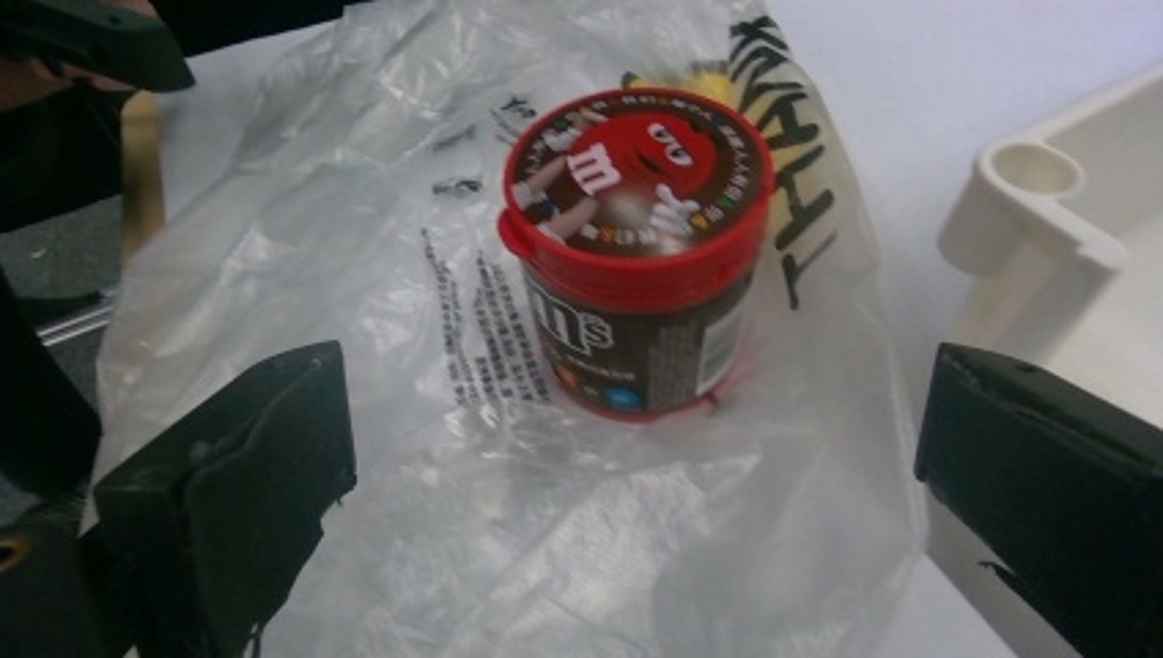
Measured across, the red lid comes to 0.061 meters.
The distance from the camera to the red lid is 0.136 meters.
